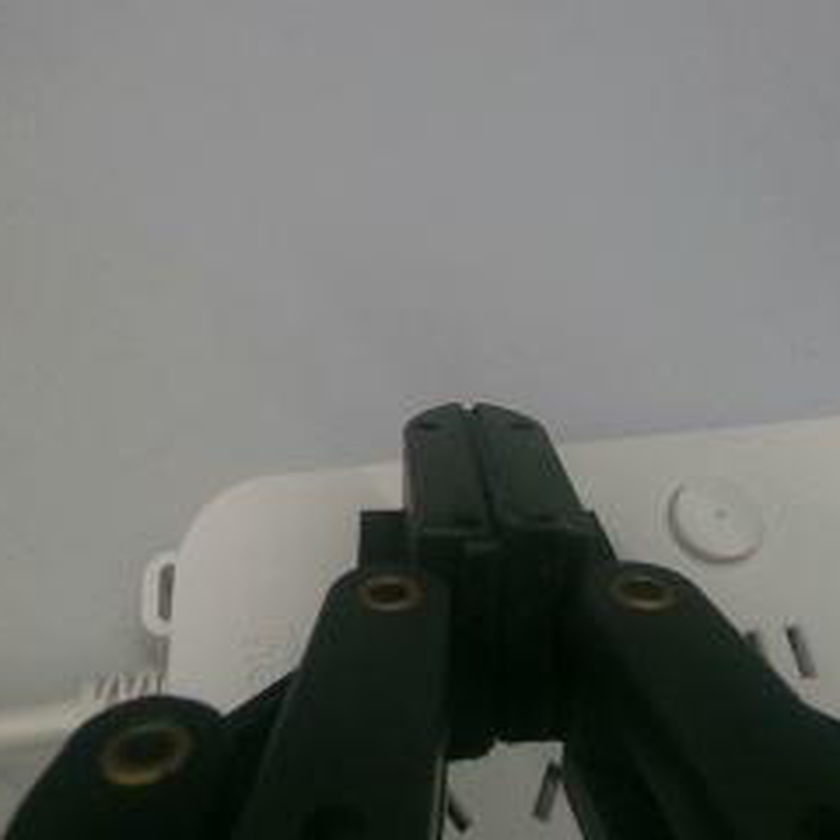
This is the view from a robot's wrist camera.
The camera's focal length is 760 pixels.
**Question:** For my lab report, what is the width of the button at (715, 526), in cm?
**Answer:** 1.5 centimetres, roughly.

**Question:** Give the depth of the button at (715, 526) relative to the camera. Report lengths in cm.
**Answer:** About 12.2 centimetres from the camera.

